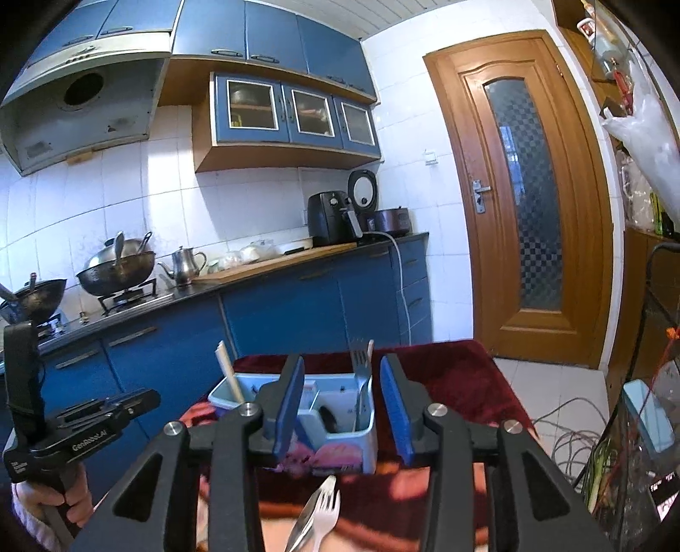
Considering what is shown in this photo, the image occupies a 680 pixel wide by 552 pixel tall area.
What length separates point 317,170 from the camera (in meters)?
1.54

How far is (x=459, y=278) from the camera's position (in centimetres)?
145.1

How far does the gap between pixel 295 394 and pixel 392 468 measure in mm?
264

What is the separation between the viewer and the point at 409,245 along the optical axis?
1.40 metres

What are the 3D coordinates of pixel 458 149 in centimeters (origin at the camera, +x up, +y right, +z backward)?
(80.4, 65.4, -117.6)

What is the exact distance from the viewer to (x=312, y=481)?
0.25 metres

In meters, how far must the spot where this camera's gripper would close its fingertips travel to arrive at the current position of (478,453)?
0.08

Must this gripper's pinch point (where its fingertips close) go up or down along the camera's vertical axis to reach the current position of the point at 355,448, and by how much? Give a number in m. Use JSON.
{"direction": "down", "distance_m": 0.127}

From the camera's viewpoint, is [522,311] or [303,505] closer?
[303,505]

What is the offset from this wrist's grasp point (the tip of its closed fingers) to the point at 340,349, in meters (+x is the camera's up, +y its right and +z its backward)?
(-0.188, -0.004, -0.929)

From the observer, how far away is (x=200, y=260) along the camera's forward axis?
3.376ft

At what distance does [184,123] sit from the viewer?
0.93 m

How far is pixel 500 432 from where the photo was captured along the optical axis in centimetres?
6.5

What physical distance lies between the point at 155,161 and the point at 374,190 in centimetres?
132.2

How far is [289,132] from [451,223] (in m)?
1.01

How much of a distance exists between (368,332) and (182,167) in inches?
47.32

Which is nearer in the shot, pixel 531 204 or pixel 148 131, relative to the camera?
pixel 148 131

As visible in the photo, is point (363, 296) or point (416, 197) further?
point (416, 197)

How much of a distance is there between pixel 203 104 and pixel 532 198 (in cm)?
165.4

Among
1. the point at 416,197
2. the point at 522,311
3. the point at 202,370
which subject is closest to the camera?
the point at 202,370

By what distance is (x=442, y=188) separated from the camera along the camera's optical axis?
4.420ft

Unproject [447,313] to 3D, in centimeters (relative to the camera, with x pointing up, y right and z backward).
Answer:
(-12.1, 68.2, -156.4)

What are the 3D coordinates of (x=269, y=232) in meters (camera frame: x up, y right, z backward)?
(0.335, -0.386, -1.353)

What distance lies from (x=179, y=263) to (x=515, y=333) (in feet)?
5.68

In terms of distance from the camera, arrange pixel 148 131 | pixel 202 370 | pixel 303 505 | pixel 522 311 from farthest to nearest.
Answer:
pixel 522 311 → pixel 148 131 → pixel 202 370 → pixel 303 505

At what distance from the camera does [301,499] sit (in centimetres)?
22.3

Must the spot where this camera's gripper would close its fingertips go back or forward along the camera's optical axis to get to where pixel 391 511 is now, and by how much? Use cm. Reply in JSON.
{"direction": "forward", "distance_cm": 6.4}
